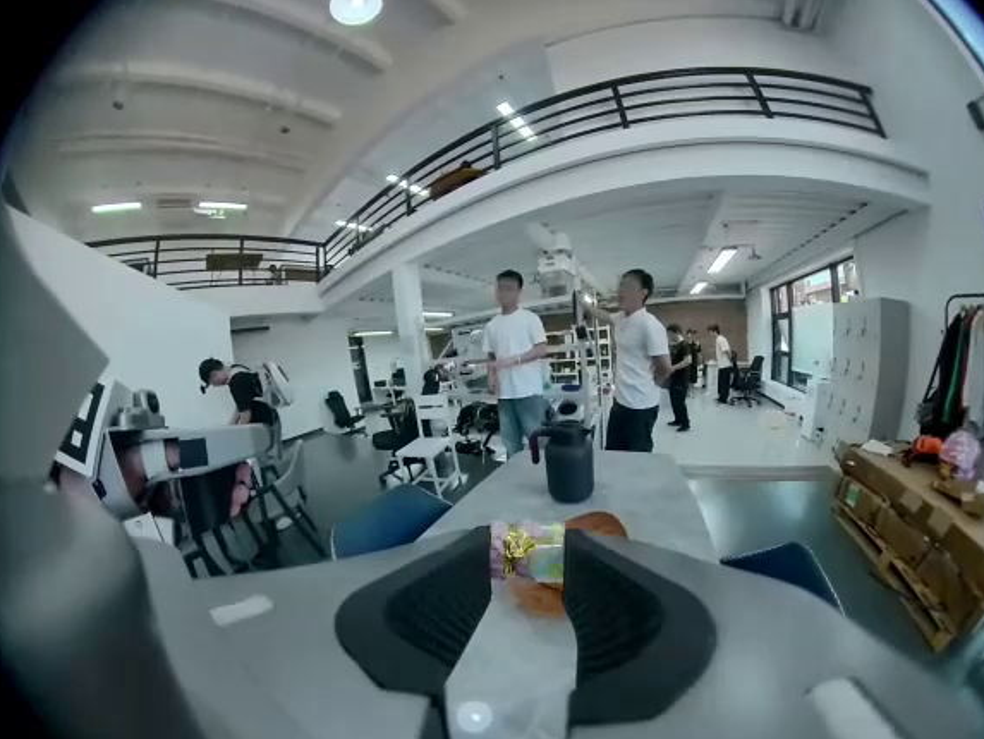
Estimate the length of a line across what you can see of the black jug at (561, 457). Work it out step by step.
Real size ≈ 22.3 cm
Edges: (559, 423), (564, 502)
Size in the image = √((564 − 559)² + (502 − 423)²) = 79 px
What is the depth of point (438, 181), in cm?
245.3
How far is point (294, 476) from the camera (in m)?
1.276
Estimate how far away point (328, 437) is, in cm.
456.2
